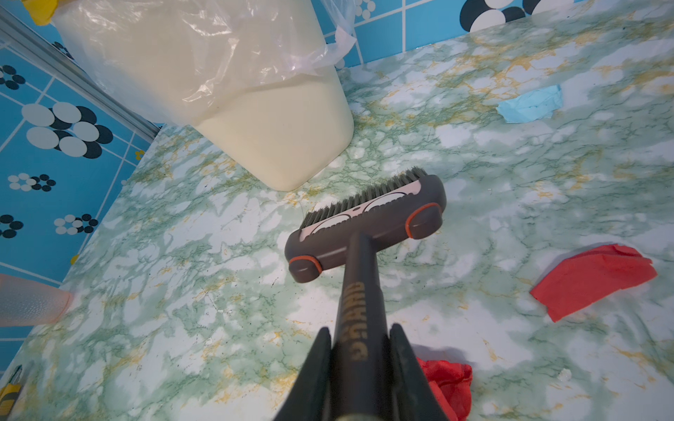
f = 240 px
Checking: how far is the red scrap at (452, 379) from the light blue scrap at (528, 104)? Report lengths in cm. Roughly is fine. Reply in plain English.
A string stretched from the red scrap at (452, 379) to the light blue scrap at (528, 104) would measure 31 cm.
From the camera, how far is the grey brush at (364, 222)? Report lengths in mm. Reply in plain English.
Looking through the camera, the grey brush at (364, 222) is about 156 mm away.
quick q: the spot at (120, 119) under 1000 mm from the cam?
yep
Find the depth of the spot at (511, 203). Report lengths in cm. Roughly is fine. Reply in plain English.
In camera coordinates, the spot at (511, 203) has a depth of 26 cm.
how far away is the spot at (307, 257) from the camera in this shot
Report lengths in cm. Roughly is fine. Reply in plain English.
From where the picture was taken, the spot at (307, 257) is about 16 cm away.
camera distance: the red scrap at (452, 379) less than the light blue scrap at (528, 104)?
yep
